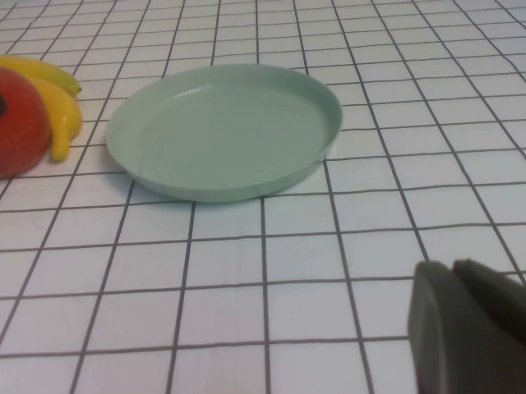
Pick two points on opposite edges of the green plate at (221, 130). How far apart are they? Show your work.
Actual size ≈ 18.2 cm
Edges: (106, 133), (339, 133)
Apparent size = 339 − 106 = 233 px
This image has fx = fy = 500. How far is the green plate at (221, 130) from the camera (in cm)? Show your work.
Distance from the camera = focal length × actual size / apparent size = 500 × 18.2 / 233 = 39.1 cm
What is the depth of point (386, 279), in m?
0.290
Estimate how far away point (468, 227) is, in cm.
31.9
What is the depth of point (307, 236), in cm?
31.9
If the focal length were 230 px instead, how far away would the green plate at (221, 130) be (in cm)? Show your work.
Distance from the camera = focal length × actual size / apparent size = 230 × 18.2 / 233 = 18.0 cm
